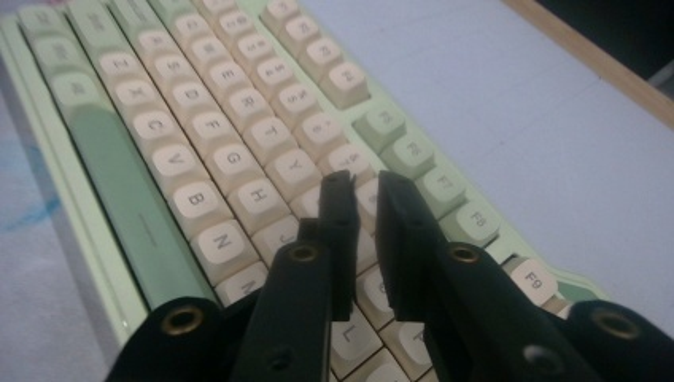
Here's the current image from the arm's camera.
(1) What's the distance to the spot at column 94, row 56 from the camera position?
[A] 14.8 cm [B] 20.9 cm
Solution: [A]
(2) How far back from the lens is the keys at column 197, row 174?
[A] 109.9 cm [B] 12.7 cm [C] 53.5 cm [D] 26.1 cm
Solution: [B]
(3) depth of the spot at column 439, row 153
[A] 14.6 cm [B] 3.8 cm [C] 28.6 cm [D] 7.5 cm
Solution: [A]
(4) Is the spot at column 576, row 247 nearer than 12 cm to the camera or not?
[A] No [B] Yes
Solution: [A]
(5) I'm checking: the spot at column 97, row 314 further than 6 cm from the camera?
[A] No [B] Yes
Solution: [B]
